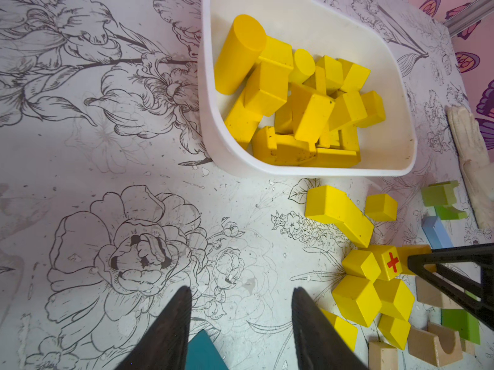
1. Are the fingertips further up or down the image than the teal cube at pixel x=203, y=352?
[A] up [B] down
[A]
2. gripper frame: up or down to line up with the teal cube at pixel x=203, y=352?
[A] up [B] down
[B]
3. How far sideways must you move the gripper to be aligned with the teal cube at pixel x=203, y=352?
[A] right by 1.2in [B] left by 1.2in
[B]
